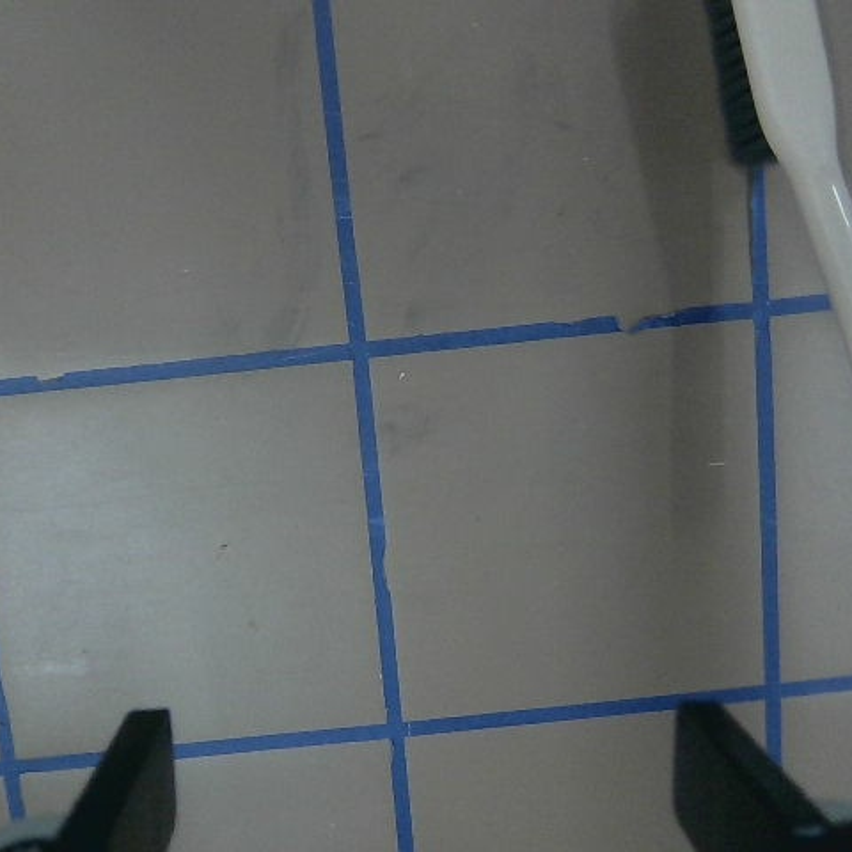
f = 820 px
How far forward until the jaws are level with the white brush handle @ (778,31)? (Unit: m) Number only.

0.270

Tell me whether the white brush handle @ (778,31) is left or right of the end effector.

right

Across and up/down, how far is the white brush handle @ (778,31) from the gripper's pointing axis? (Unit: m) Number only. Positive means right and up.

[0.197, 0.232]

